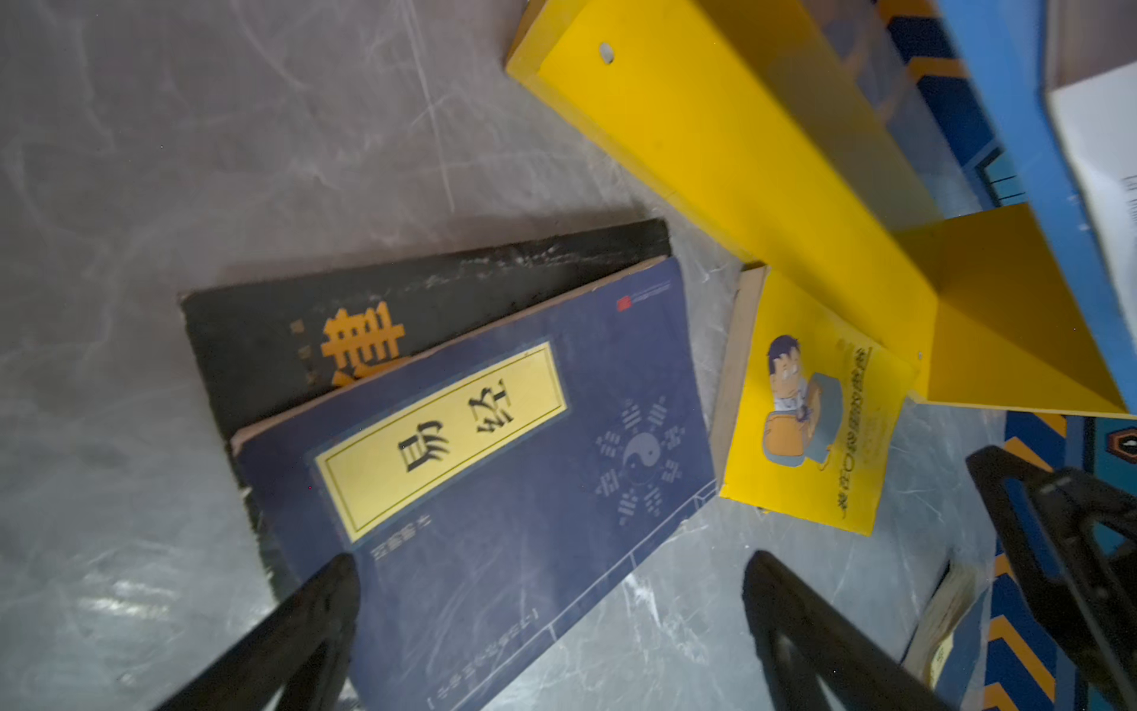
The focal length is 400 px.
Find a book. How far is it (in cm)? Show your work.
Position in the image: (499, 472)
Edge pixels: (448, 342), (570, 627)
Apparent size = sqrt((570 - 448)^2 + (627 - 342)^2) = 310 px
True size: about 12.7 cm
Distance = focal length * true size / apparent size = 400 * 12.7 / 310 = 16.4 cm
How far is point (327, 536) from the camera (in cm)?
12.5
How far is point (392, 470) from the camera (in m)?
0.14
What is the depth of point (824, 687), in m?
0.08
